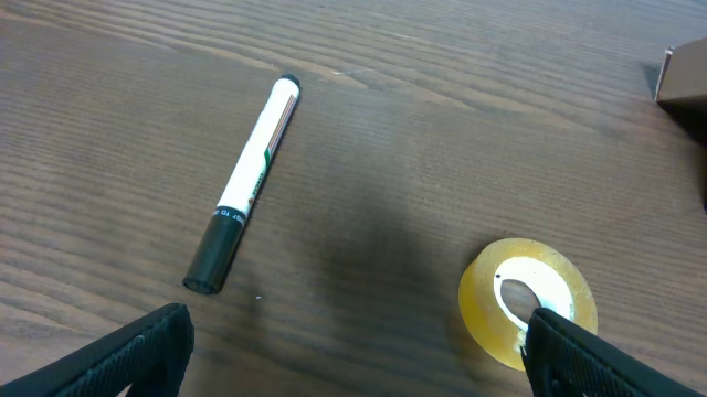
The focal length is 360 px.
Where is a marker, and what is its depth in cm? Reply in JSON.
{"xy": [204, 279], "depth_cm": 15.4}
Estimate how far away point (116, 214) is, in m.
0.178
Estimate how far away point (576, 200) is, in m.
0.209
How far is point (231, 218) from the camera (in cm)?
17.0
